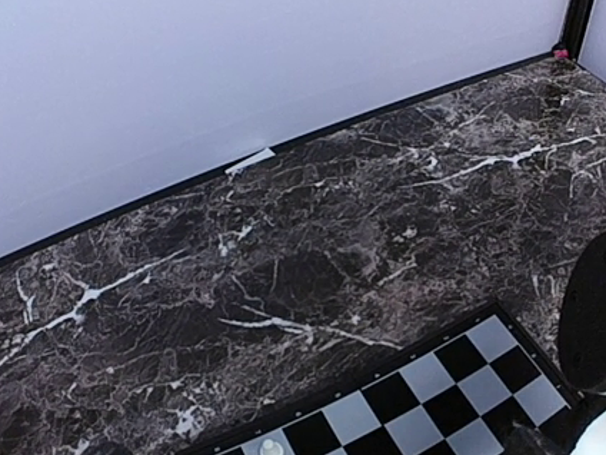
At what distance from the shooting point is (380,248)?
17.77 inches

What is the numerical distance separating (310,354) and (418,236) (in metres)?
0.156

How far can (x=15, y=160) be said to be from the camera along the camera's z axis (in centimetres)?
42.5

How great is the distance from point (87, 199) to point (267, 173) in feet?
0.657

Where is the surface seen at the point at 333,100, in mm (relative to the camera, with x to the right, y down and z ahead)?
(37, -153, 580)

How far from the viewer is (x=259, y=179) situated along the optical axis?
0.521m

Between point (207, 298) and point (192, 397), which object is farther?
point (207, 298)

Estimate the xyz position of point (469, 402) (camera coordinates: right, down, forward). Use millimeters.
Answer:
(121, 128, 329)

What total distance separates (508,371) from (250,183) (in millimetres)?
316

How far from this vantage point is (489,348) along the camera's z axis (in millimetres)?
357

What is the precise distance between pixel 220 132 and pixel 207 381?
0.278m

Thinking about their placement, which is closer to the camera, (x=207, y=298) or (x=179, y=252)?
(x=207, y=298)

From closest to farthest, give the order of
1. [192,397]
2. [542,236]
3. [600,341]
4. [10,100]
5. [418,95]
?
[600,341] → [192,397] → [10,100] → [542,236] → [418,95]

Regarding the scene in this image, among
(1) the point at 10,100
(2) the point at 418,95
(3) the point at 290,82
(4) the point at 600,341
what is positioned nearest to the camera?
(4) the point at 600,341

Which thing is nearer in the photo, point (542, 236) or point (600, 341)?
point (600, 341)

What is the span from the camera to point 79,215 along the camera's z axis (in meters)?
0.506

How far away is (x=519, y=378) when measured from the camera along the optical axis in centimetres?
33.7

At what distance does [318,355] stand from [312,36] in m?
0.331

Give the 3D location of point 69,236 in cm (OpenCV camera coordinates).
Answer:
(-25.8, 1.2, 50.0)

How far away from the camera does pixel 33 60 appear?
37.5 centimetres

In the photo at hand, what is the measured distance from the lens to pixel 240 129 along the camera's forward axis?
54.3cm

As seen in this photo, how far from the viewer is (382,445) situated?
31.4 cm

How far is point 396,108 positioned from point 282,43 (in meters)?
0.179
